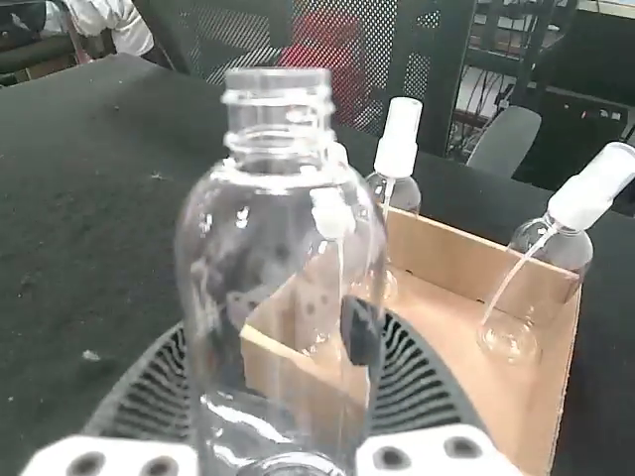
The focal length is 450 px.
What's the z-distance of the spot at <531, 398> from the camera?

Approx. 0.26 meters

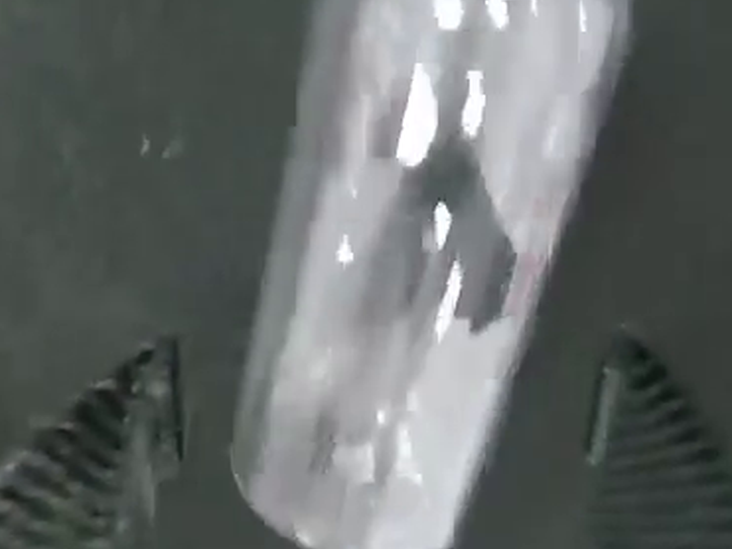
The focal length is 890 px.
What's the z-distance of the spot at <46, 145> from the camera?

Approx. 0.14 meters

